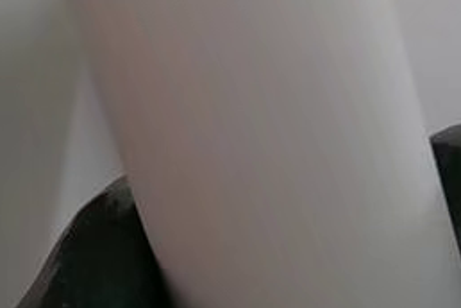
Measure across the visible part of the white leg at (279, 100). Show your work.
Real span ≈ 2.9 cm
Edges: (124, 158), (404, 55)
Span in the image = √((404 − 124)² + (158 − 55)²) = 298 px
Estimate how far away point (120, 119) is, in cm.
6.8
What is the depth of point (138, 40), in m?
0.064
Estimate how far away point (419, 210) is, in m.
0.066
